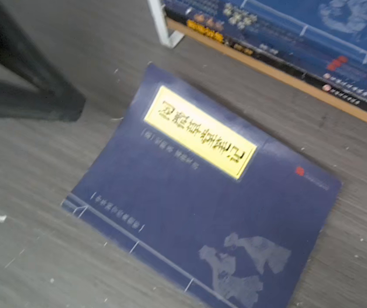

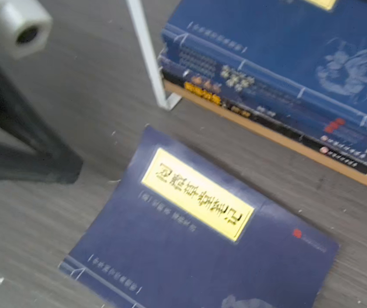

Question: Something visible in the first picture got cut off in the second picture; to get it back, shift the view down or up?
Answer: down

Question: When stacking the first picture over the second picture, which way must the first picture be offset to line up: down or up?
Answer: down

